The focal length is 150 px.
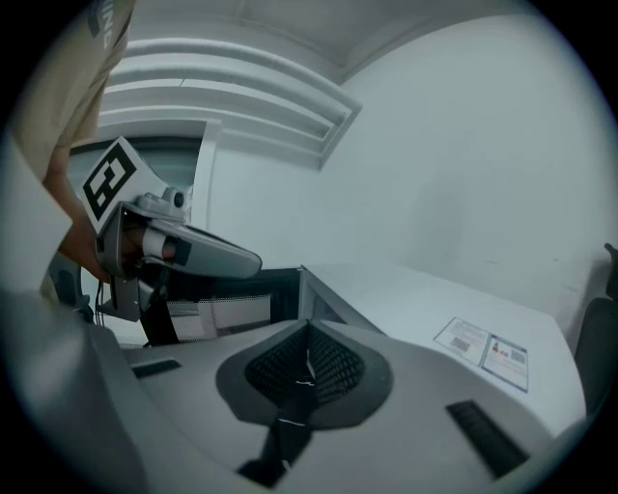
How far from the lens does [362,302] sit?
165mm

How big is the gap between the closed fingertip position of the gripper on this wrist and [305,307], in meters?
0.222

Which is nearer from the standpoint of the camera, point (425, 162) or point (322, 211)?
point (425, 162)

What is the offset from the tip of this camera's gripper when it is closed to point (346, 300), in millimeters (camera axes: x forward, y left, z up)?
(61, -51, -13)

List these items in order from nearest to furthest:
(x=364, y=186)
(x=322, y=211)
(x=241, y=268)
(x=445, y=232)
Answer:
(x=241, y=268) < (x=445, y=232) < (x=364, y=186) < (x=322, y=211)

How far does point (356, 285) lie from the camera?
22.2cm

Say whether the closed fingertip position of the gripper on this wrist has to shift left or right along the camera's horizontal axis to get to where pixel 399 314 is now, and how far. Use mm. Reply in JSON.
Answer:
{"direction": "right", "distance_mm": 106}

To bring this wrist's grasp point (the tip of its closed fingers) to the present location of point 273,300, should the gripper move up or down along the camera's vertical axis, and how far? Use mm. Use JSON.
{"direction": "down", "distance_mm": 64}

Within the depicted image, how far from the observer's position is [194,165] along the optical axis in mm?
984

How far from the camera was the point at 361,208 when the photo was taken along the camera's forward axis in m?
0.899

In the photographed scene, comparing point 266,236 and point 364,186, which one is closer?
point 364,186

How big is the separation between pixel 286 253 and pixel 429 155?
1.182m

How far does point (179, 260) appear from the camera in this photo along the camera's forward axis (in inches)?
3.61

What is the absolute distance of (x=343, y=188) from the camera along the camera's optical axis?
1.038 metres

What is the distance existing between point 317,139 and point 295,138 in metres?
0.227

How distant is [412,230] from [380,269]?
465 mm

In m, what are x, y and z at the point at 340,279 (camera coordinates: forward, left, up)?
(0.245, -0.052, -0.057)

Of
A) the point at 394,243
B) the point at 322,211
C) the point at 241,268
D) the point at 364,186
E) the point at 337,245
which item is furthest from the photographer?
the point at 322,211

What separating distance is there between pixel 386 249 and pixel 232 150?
4.138 ft

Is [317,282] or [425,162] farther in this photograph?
[425,162]

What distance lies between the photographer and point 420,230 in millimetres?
592

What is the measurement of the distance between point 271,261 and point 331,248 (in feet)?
1.683

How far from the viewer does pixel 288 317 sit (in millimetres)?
317

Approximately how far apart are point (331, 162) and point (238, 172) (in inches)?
29.77

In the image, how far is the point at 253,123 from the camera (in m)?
0.932

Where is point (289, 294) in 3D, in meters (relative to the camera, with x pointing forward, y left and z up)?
(0.304, 0.045, -0.105)

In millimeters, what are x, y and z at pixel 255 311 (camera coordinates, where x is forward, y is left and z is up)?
(1259, 515, -613)
